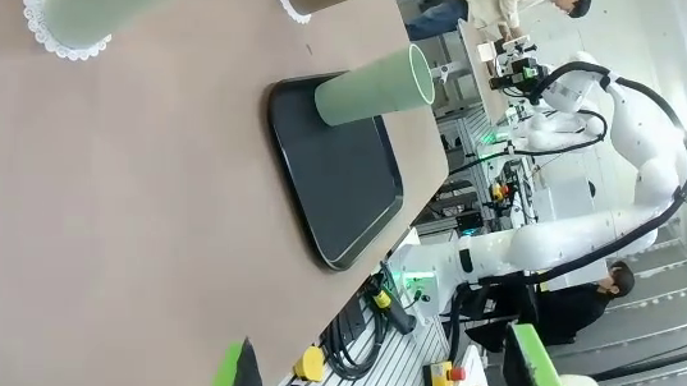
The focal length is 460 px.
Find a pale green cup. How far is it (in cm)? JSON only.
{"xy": [395, 82], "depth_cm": 59.7}
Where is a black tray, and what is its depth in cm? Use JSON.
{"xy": [342, 171], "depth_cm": 68.9}
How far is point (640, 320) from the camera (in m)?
3.901
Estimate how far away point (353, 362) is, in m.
0.858
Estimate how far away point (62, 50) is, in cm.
29.6
